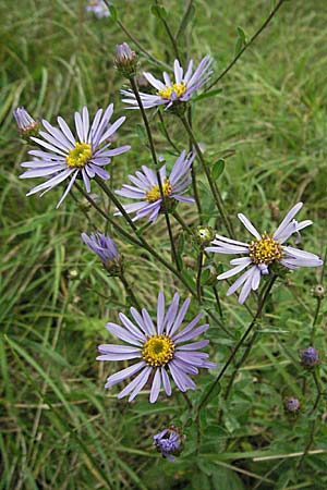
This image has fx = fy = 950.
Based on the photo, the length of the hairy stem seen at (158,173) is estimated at six centimetres.
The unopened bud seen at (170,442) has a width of one centimetre.
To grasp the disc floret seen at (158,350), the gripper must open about one centimetre.
